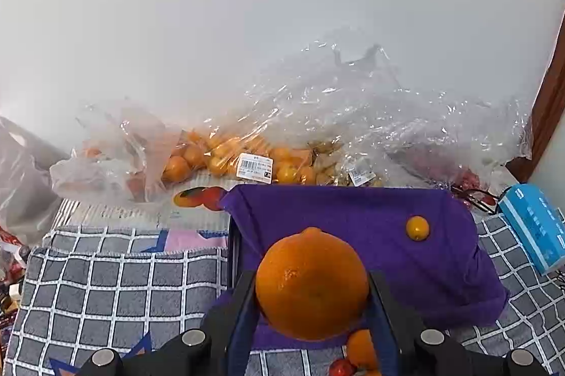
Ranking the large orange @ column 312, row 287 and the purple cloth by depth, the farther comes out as the purple cloth.
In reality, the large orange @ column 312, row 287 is 3.7 cm wide.
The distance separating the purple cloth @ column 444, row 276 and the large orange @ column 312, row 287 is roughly 33.9 cm.
